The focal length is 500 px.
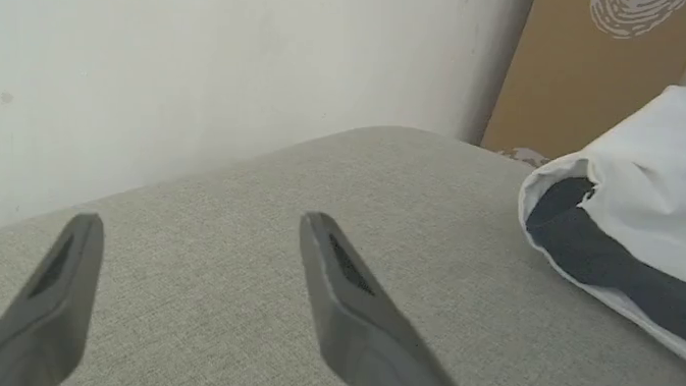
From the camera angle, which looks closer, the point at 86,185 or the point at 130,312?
the point at 130,312

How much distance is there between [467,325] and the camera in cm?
28.8

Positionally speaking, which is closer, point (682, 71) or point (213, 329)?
point (213, 329)

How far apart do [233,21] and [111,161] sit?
0.664 feet

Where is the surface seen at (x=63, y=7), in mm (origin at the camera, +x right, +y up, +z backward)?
(-233, 157, -377)

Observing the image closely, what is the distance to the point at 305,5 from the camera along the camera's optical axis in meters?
0.605

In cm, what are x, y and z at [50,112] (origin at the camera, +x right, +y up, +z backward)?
(-26.2, 7.1, -40.8)

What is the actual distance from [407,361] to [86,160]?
1.537 feet

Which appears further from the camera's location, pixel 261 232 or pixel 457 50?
pixel 457 50

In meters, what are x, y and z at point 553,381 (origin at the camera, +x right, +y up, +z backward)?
(0.095, -0.087, -0.268)

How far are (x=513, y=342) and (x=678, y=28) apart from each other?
30.48 inches

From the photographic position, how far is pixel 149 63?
468 millimetres

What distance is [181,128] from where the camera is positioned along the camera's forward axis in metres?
0.538

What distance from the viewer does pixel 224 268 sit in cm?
28.5

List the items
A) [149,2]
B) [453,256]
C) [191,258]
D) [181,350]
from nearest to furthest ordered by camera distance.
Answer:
[181,350]
[191,258]
[453,256]
[149,2]

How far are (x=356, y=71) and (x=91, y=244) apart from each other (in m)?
0.688

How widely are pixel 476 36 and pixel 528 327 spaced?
78.2 centimetres

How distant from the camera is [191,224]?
0.321m

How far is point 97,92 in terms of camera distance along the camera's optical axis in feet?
1.429

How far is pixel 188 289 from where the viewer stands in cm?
26.2

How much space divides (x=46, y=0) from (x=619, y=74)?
2.866ft

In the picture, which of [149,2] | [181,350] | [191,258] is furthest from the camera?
[149,2]

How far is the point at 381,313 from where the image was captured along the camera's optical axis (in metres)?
0.080
